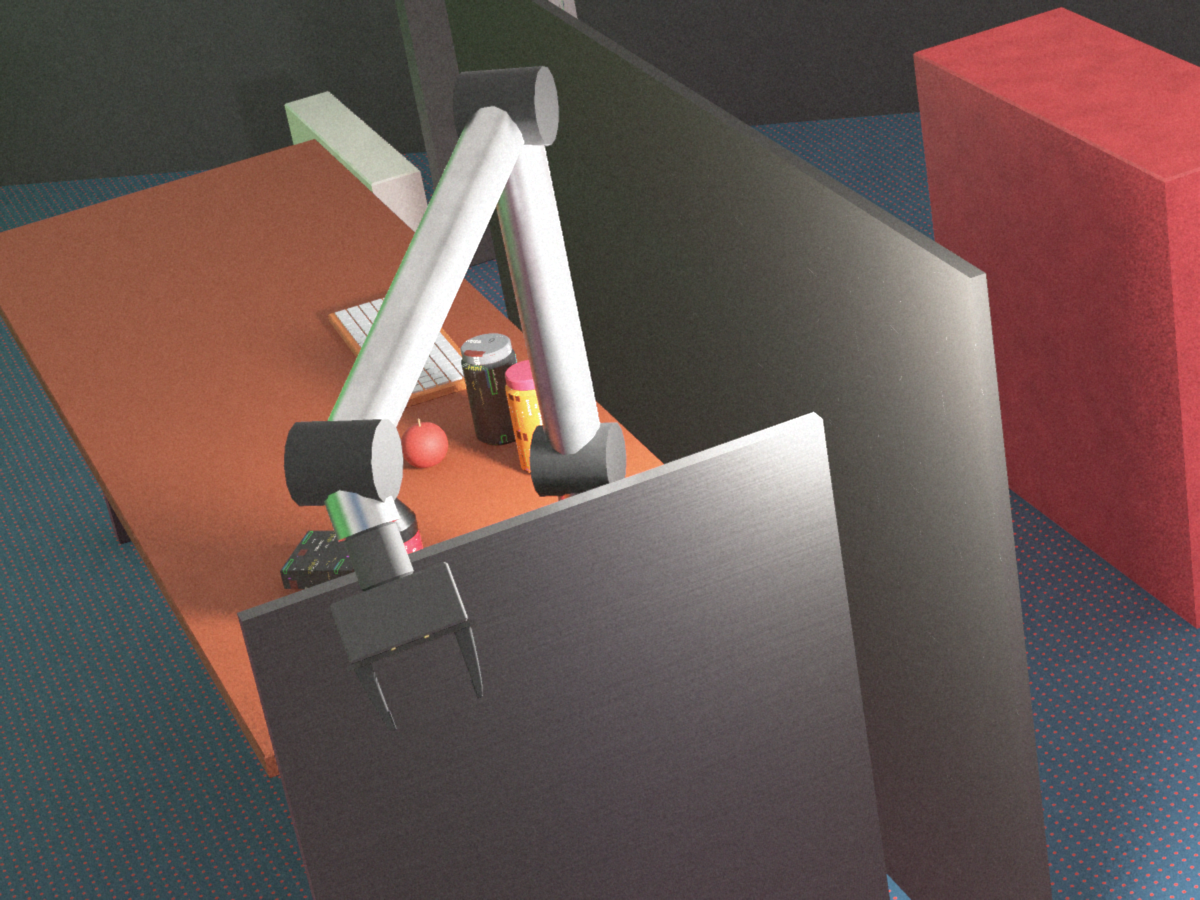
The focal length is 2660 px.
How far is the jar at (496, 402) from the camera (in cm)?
351.5
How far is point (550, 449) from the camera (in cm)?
300.8
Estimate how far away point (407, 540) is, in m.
3.11
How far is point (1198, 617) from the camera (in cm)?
441.8
